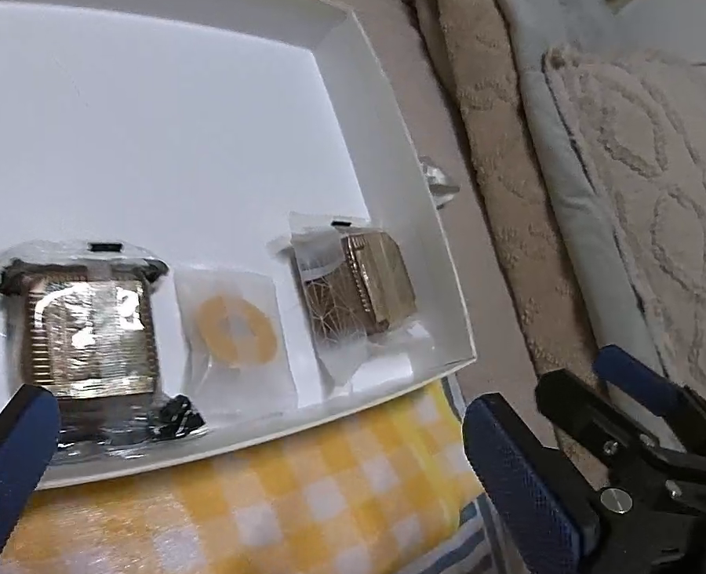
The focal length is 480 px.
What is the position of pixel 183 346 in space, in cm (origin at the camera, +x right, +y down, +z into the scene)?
(-6.9, 2.5, 19.5)

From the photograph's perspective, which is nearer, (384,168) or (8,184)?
(8,184)

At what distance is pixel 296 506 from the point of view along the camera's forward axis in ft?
0.661

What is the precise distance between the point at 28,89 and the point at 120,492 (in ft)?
0.612

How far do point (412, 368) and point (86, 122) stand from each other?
8.44 inches

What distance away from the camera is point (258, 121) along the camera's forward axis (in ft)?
0.881

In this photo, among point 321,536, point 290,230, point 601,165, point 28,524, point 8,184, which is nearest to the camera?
point 28,524

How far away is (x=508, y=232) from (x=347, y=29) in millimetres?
234

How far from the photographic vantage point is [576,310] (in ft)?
1.352

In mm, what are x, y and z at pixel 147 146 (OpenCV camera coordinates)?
(-98, -68, 216)

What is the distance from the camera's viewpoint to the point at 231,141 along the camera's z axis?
0.250 meters

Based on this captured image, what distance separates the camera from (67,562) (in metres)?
0.135

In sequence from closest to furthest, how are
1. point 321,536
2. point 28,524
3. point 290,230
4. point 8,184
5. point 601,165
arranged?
point 28,524 → point 8,184 → point 321,536 → point 290,230 → point 601,165

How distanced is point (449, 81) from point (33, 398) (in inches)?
19.74

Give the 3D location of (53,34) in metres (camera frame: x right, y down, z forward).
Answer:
(-0.151, -0.132, 0.196)

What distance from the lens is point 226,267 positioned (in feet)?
0.732

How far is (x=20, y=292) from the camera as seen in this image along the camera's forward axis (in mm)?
153

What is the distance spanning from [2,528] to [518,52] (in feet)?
1.704

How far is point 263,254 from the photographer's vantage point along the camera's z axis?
0.784 feet

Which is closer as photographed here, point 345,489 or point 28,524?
point 28,524

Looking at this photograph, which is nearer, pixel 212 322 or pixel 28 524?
pixel 28 524

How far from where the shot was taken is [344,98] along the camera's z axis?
1.025 feet

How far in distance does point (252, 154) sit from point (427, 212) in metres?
0.107
